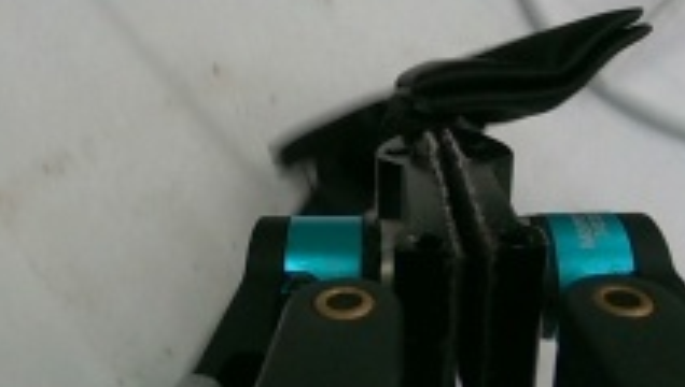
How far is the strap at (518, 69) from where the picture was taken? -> 14.3 centimetres
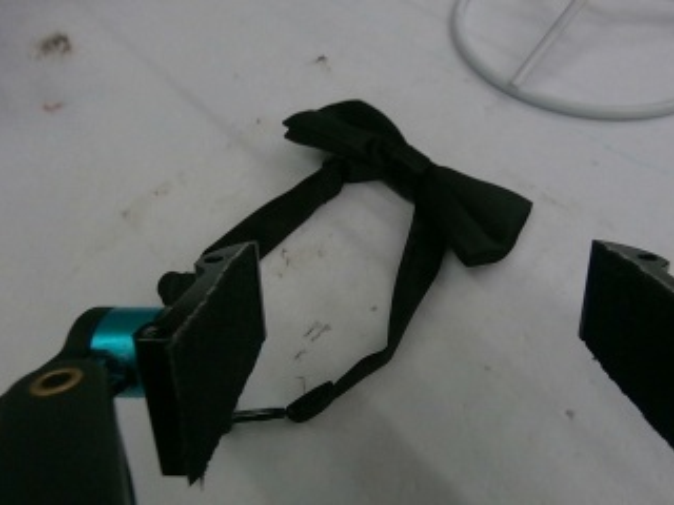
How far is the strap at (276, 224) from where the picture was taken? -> 17.2 centimetres
